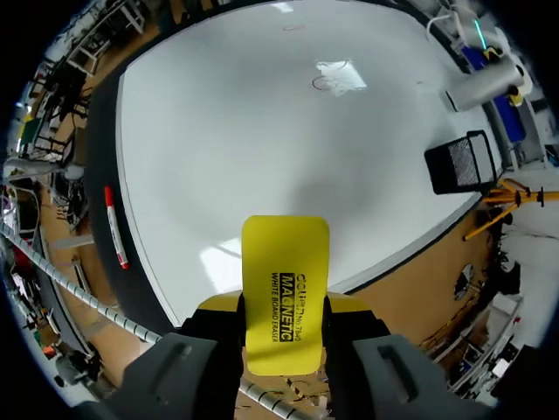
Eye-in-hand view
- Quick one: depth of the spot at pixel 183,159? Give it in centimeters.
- Estimated at 21.1 cm.
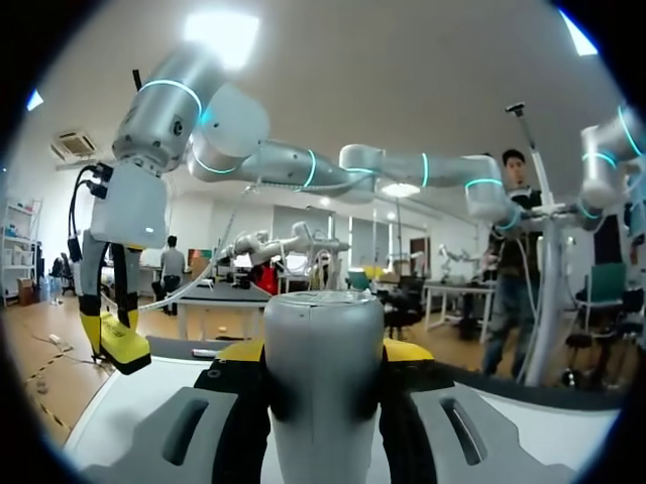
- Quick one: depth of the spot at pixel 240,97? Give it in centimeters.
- Estimated at 22.0 cm.
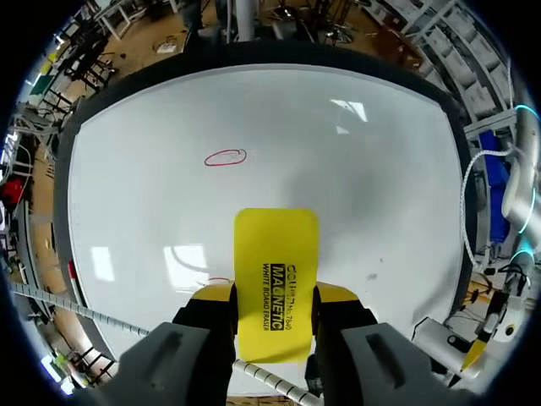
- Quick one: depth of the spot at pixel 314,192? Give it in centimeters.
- Estimated at 21.0 cm.
